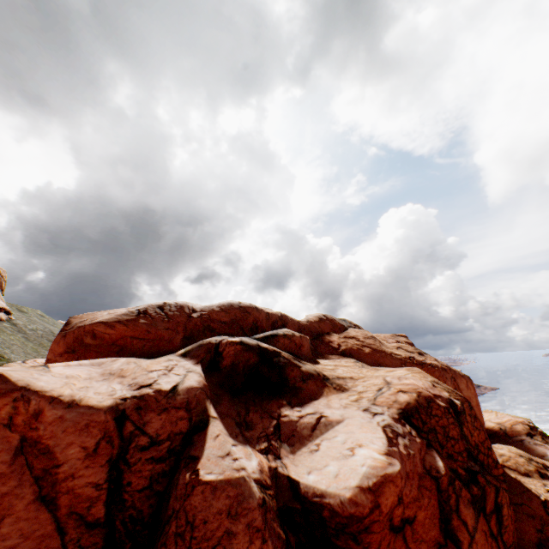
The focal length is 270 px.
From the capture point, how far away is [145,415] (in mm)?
14461

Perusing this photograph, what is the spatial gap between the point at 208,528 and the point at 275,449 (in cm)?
458

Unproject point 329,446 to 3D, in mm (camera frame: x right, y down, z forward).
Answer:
(2901, 9017, 14391)

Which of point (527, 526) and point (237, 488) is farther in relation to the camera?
point (527, 526)

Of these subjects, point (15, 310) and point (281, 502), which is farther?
point (15, 310)

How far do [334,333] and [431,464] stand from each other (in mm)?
20338

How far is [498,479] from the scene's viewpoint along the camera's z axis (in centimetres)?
1688

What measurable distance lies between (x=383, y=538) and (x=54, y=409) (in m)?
14.9

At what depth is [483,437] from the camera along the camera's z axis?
712 inches

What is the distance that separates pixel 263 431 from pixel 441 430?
10.2 m

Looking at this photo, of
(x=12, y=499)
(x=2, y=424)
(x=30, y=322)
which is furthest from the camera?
(x=30, y=322)

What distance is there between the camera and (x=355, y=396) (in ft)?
62.2

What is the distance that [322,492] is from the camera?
38.7 ft

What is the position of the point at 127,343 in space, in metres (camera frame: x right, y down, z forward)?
(-12.31, 5.78, 22.97)

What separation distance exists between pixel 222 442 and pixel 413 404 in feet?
38.2

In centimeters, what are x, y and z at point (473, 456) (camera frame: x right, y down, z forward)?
(1093, 999, 1504)

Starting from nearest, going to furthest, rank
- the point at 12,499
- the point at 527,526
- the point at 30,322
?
the point at 12,499, the point at 527,526, the point at 30,322

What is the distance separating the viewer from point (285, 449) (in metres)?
14.7

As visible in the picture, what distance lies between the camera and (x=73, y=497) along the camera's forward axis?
38.6 feet

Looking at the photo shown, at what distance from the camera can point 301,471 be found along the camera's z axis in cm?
1330

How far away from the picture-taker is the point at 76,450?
12.2m

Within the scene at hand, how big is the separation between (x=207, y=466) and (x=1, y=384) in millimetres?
10231

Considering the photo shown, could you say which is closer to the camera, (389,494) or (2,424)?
(389,494)
